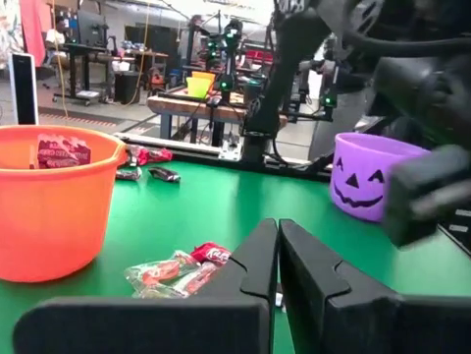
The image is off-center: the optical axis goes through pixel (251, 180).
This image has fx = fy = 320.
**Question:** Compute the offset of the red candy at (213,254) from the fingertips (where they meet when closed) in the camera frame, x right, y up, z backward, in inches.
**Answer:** (-2.2, -2.8, -10.8)

